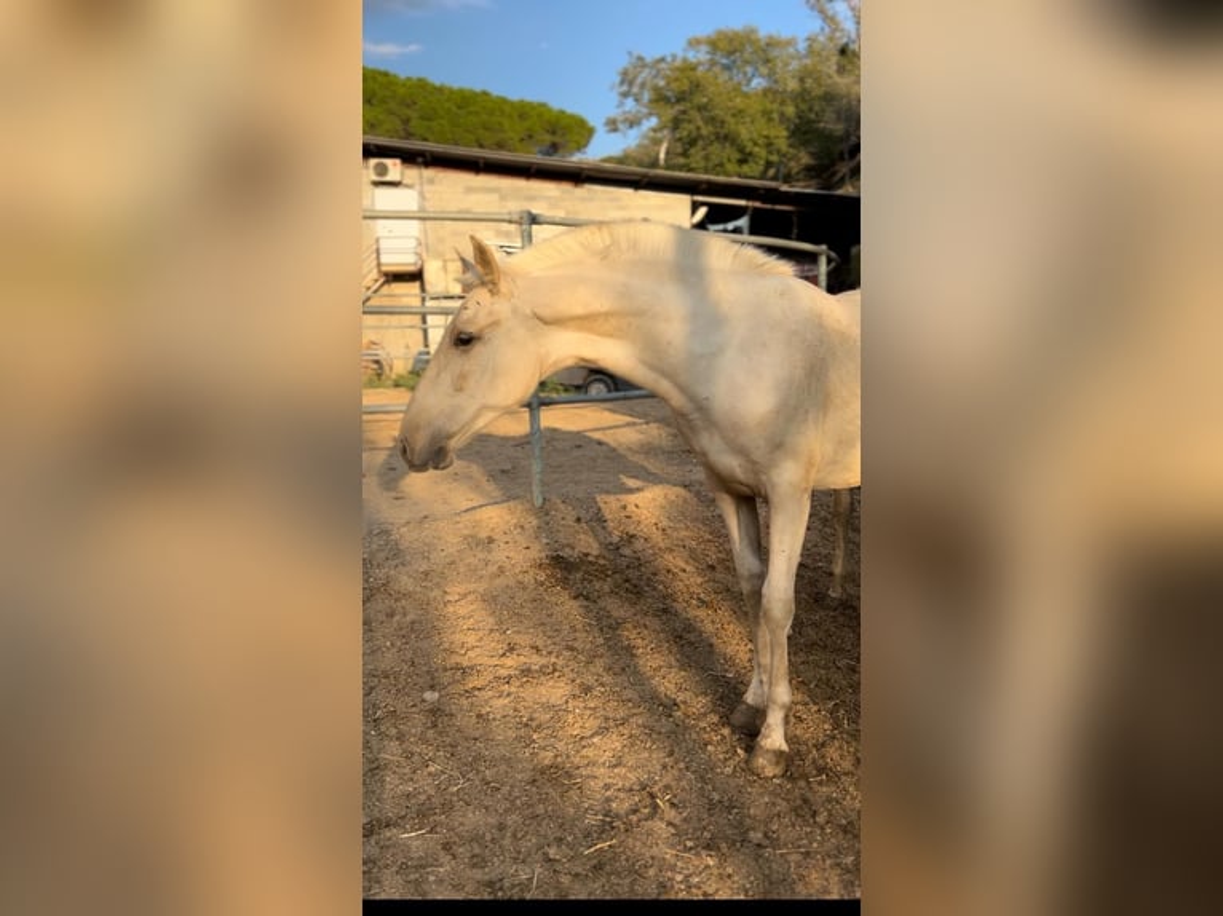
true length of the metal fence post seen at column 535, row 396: 1.312 meters
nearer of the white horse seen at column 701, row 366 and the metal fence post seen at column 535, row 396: the white horse
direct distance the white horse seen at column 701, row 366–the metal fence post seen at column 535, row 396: 1.612 meters
